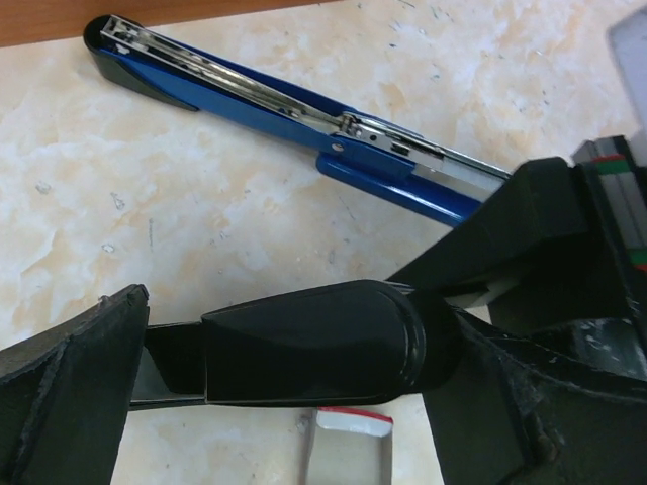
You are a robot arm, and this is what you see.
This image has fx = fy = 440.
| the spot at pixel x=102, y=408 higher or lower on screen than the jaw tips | Lower. |
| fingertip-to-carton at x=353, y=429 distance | 10 centimetres. |
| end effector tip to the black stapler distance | 4 centimetres. |
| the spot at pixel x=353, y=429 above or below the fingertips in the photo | Below. |
